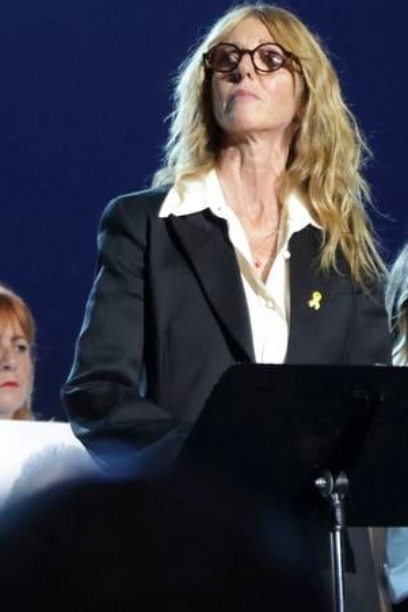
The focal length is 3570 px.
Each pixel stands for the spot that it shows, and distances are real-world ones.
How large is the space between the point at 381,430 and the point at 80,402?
550 mm

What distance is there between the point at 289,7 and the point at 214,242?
460 cm

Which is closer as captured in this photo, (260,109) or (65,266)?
(260,109)

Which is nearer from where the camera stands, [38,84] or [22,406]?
[22,406]

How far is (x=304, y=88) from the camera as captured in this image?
5.89m

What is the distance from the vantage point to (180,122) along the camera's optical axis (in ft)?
19.9

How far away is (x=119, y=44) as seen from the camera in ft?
32.4

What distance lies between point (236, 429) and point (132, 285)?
984 millimetres

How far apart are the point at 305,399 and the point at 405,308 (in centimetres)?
340

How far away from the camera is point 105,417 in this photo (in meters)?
5.12

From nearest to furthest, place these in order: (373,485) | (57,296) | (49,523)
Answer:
(49,523), (373,485), (57,296)

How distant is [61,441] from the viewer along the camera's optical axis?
6861 millimetres

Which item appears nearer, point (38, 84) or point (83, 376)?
point (83, 376)

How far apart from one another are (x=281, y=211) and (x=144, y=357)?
1.24 feet

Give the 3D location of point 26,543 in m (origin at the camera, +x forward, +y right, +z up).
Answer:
(1.08, -0.05, -0.07)

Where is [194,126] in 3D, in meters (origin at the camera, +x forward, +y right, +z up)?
(6.01, -0.02, 0.30)

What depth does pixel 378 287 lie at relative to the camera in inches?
229

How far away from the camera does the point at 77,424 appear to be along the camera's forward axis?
17.1 ft

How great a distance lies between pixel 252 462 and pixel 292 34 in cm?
122

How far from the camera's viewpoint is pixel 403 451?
496cm

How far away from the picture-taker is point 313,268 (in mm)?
5659

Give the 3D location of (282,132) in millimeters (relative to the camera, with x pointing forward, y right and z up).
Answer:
(5888, 129, 285)

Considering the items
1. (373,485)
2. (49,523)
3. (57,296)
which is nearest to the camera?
(49,523)
